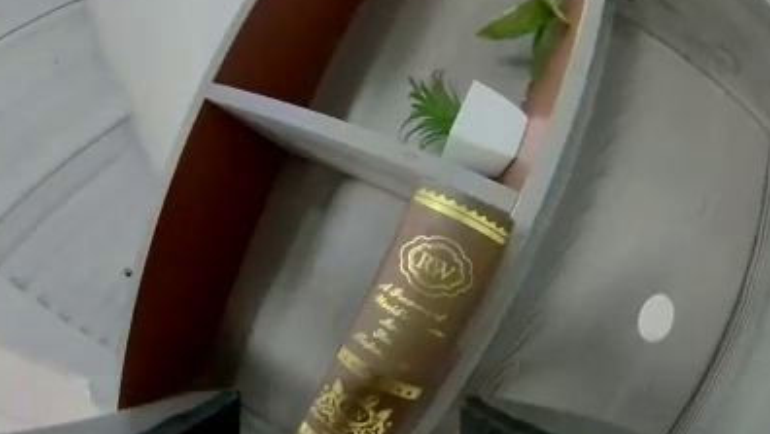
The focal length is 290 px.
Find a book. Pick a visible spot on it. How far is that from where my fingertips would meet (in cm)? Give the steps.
Where the fingertips would meet: at (329, 394), depth ≈ 10.7 cm
Book: at (436, 271), depth ≈ 11.6 cm
Forward = object depth - fingertip depth = 11.6 - 10.7 = 0.9 cm
Right of the fingertips ≈ 4.3 cm
Down from the fingertips ≈ -4.7 cm
Distance = sqrt(forward^2 + right^2 + down^2) = sqrt(0.9^2 + 4.3^2 + (-4.7)^2) = 6.4 cm
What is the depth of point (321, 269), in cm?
29.6
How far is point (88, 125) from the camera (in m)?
1.06
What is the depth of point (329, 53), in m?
0.27
